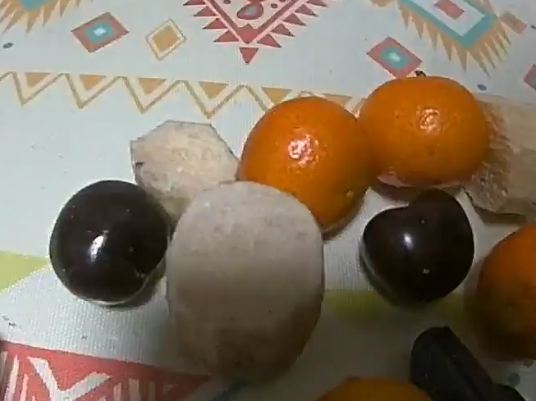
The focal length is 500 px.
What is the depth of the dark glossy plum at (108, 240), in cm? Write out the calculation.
True size ≈ 2.8 cm
Edge pixels: (89, 300), (128, 183)
Size in the image = √((128 − 89)² + (300 − 183)²) = 123 px
Depth = focal length × true size / size in the image = 500 × 2.8 / 123 = 11.4 cm
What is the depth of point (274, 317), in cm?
8.8
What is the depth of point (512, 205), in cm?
12.1
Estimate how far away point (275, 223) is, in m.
0.098
